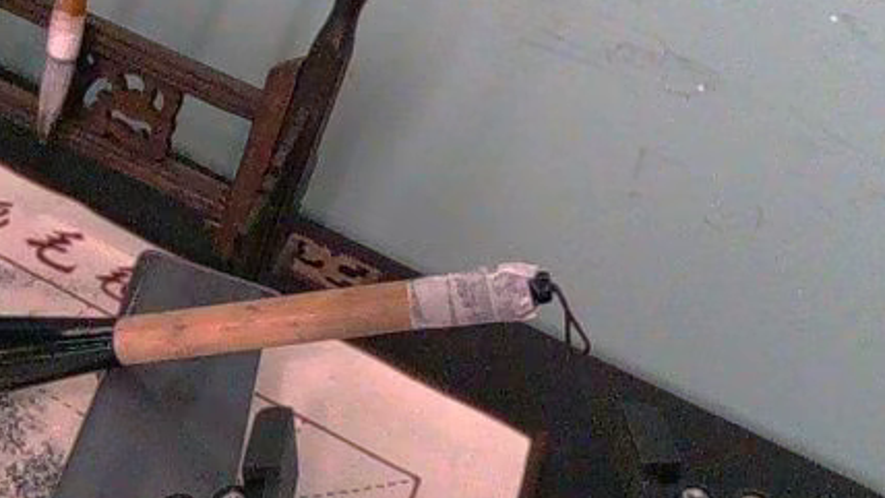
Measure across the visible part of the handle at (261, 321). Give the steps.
Real size: about 11.0 cm
Edges: (115, 338), (530, 290)
Size in pixels = sqrt((530 - 115)^2 + (338 - 290)^2) = 418 px
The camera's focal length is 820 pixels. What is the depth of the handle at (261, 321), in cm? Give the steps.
Distance = focal length * real size / size in pixels = 820 * 11.0 / 418 = 21.6 cm
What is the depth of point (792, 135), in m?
0.379
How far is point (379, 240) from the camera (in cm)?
46.2
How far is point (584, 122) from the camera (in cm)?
40.6
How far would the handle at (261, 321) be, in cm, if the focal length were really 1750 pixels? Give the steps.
Distance = focal length * real size / size in pixels = 1750 * 11.0 / 418 = 46.1 cm
